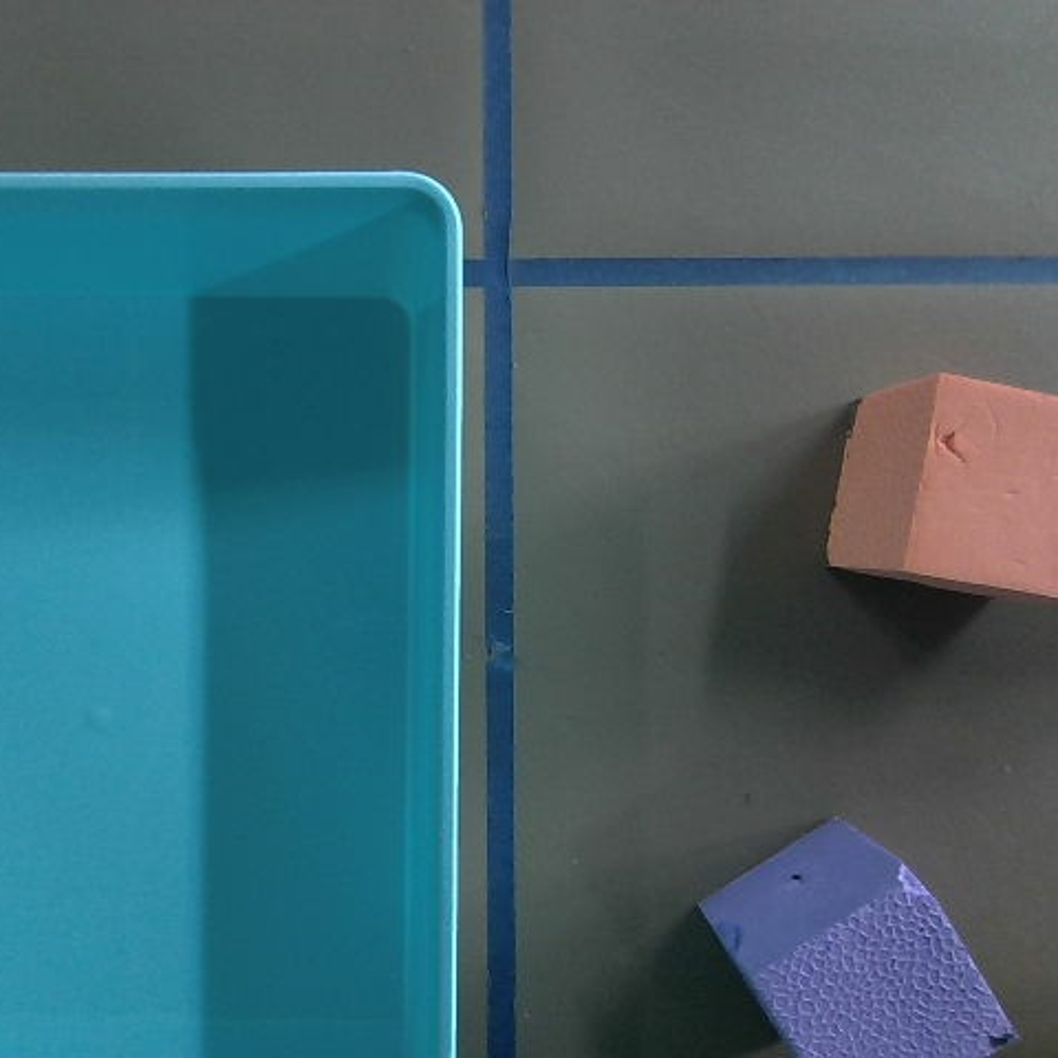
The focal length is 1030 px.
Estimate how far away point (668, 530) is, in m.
0.365
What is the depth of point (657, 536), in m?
0.365
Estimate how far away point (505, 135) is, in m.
0.363
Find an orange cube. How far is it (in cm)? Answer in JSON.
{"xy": [966, 494], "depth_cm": 30.7}
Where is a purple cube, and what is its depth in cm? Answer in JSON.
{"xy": [847, 948], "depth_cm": 31.1}
